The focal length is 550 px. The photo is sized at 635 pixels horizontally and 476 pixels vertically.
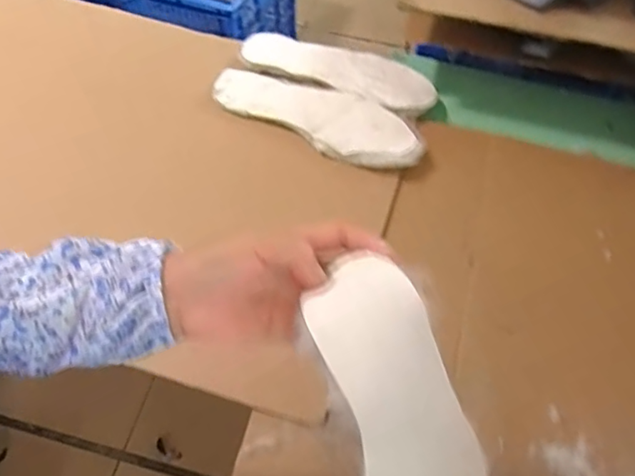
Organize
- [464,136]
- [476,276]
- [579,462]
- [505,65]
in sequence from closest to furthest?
[579,462] < [476,276] < [464,136] < [505,65]

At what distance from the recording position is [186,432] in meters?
1.23

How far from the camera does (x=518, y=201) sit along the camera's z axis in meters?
0.65

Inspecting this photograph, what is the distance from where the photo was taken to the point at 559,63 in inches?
28.49

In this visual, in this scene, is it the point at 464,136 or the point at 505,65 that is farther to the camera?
the point at 505,65

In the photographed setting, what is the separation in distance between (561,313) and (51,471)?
1.07 m

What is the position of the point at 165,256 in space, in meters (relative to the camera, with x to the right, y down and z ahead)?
(-0.091, 0.011, 0.332)

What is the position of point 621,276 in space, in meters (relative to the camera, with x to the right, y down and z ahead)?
(0.328, 0.042, 0.600)

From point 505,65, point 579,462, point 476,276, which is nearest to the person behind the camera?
point 579,462

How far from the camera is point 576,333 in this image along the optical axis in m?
0.57

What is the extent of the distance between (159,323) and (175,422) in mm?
1012

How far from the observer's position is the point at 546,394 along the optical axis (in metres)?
0.55

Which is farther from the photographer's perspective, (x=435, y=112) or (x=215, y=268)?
(x=435, y=112)

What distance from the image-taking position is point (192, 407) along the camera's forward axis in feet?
4.12

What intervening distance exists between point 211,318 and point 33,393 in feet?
3.71

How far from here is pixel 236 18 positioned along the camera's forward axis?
1.41 m

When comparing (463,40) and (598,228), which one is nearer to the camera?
(598,228)

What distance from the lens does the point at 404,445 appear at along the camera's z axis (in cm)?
35.2

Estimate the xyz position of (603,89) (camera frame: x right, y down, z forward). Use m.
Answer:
(0.409, -0.212, 0.792)

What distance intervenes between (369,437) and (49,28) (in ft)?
2.58

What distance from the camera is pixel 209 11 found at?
4.565ft

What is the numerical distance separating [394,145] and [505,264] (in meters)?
0.20
